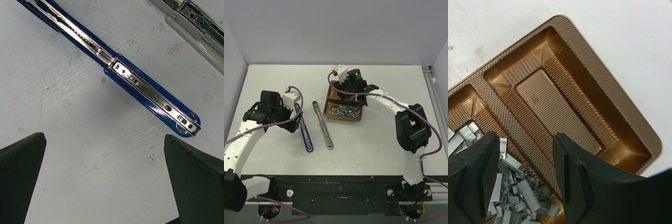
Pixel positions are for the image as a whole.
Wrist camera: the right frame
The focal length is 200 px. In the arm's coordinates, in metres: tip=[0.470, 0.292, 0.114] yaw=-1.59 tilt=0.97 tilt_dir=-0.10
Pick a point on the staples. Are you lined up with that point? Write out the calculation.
Staples: pixel (518, 186)
Spot straight below the gripper: (519, 134)
Gap right in the image ~ 0.000 m
Gap up in the image ~ -0.060 m
Image right, in the arm's axes = (cos(yaw), sin(yaw)) = (cos(-1.59), sin(-1.59)) = (-0.019, -1.000)
Image up, in the arm's axes = (-sin(yaw), cos(yaw)) = (1.000, -0.019)
Move = gap right * image right + gap up * image up = 0.000 * (-0.019, -1.000) + (-0.060) * (1.000, -0.019) = (-0.060, 0.001) m
Target = tip + move = (0.470, 0.292) + (-0.060, 0.001) = (0.410, 0.293) m
Distance to move = sqrt((-0.060)**2 + 0.001**2) = 0.060 m
Lined up (within 0.02 m)? 0.060 >= 0.02, so no
